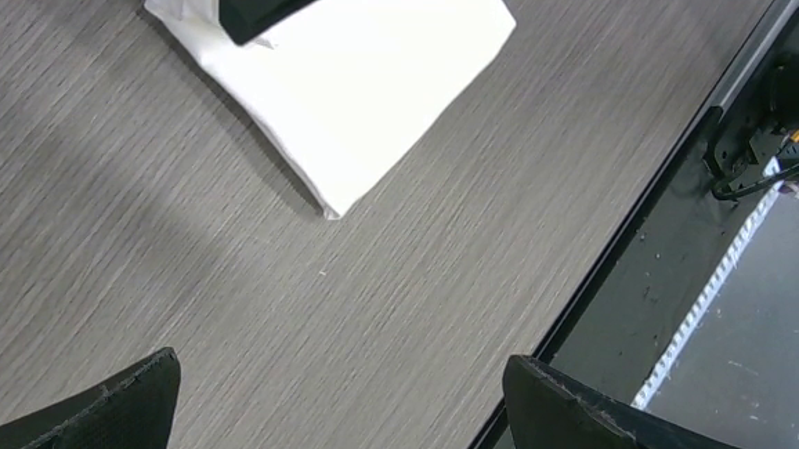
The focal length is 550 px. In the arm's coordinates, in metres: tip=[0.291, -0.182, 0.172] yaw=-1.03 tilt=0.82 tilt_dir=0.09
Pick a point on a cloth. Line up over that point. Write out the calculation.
Cloth: at (346, 83)
Spot straight below the gripper: (222, 287)
Gap right in the picture ≈ 0.061 m
Gap up in the picture ≈ 0.105 m
Picture right, in the arm's axes = (cos(yaw), sin(yaw)) = (cos(-1.03), sin(-1.03)) = (0.515, -0.857)
Picture up, in the arm's axes = (-sin(yaw), cos(yaw)) = (0.857, 0.515)
Move = gap right · picture right + gap up · picture up = 0.061 · (0.515, -0.857) + 0.105 · (0.857, 0.515) = (0.121, 0.002) m
Goal = tip + move = (0.291, -0.182) + (0.121, 0.002) = (0.412, -0.180) m
Length of the move = √(0.121² + 0.002²) = 0.121 m
Already lined up (within 0.02 m)? 0.121 ≥ 0.02, so no
